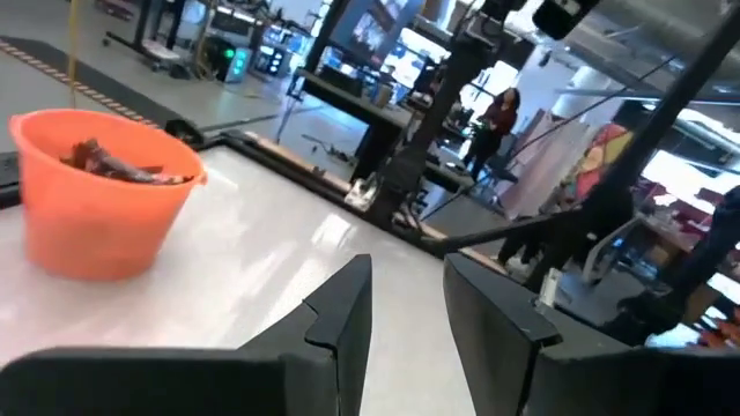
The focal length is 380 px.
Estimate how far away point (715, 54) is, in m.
0.648
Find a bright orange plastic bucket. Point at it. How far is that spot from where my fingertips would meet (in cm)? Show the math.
Where the fingertips would meet: at (408, 277), depth ≈ 11.0 cm
Bright orange plastic bucket: at (98, 218), depth ≈ 31.7 cm
Forward = object depth − fingertip depth = 31.7 − 11.0 = 20.7 cm
Right of the fingertips ≈ -24.5 cm
Down from the fingertips ≈ -1.3 cm
Total distance = √(forward² + right² + down²) = √(20.7² + (-24.5)² + (-1.3)²) = 32.1 cm
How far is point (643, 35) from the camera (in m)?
4.394
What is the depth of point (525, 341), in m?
0.061
